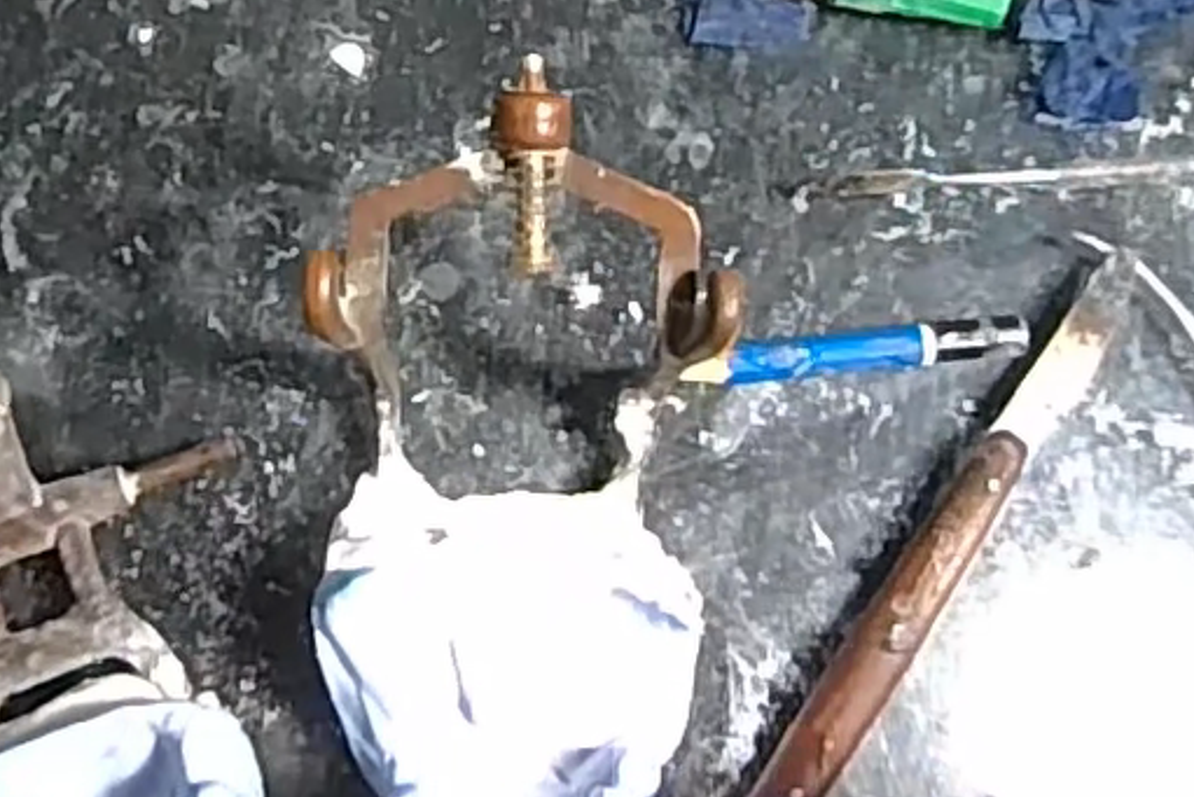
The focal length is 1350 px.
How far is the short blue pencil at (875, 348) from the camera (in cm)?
24.8
